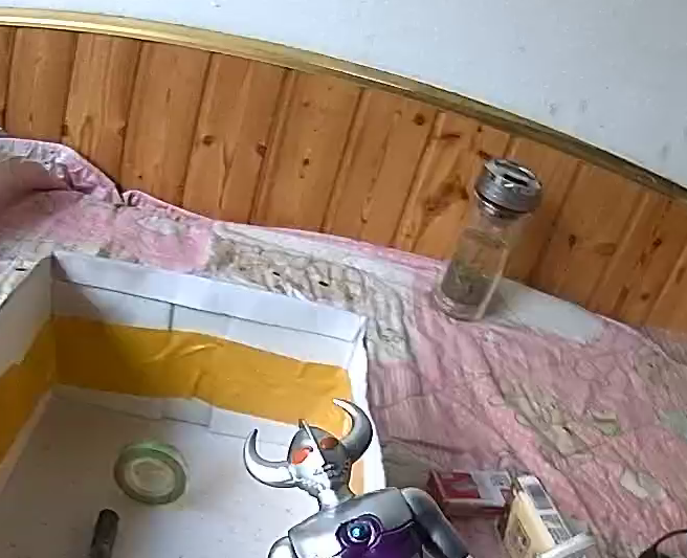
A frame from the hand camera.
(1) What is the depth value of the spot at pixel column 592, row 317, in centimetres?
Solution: Roughly 81.9 centimetres
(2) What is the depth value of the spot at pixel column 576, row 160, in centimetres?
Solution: Roughly 75.2 centimetres
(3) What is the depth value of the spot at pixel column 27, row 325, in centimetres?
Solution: Roughly 38.0 centimetres
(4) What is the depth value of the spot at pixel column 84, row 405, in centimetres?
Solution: Roughly 45.0 centimetres
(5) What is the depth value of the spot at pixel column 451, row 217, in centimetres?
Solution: Roughly 79.8 centimetres
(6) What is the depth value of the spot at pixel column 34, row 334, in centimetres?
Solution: Roughly 39.5 centimetres
